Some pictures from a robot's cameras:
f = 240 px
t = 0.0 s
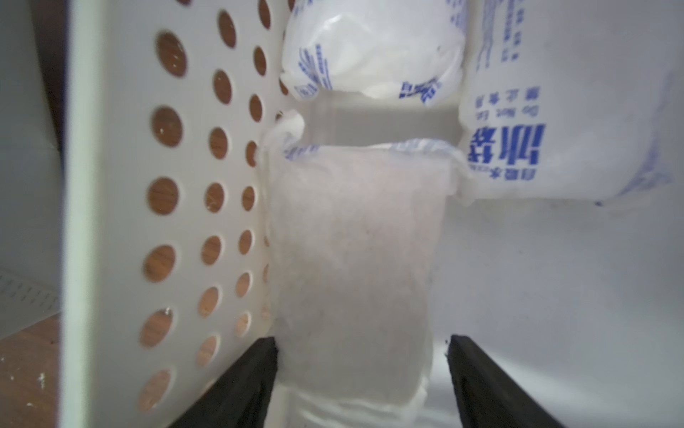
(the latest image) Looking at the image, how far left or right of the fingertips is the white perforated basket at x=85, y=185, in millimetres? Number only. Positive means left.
52
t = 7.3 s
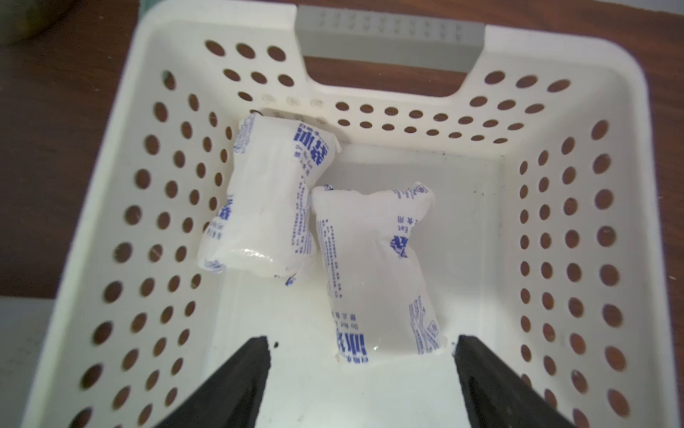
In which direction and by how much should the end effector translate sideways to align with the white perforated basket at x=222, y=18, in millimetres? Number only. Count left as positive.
62
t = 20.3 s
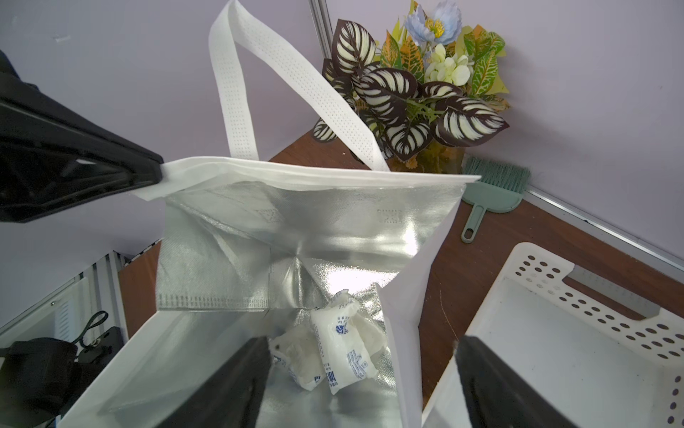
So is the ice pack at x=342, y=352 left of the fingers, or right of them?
left
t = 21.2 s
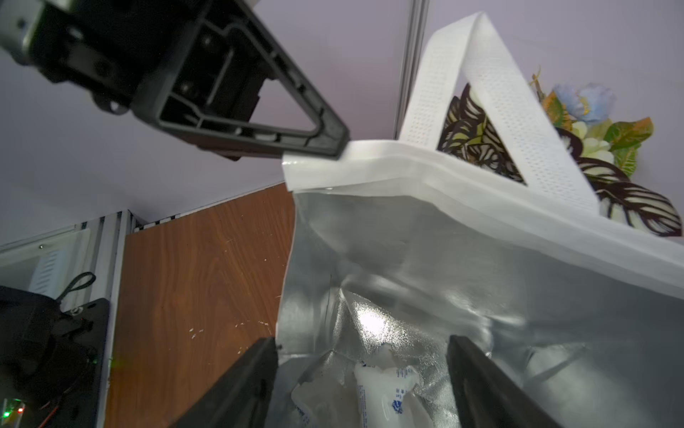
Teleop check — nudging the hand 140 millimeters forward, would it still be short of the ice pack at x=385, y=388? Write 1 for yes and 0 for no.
0
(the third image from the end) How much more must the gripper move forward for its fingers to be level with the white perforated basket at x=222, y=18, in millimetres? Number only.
73
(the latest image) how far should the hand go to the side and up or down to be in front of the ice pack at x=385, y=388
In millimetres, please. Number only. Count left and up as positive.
(-33, -184)
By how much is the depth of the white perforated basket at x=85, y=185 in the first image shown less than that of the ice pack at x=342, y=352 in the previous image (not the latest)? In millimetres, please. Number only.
258
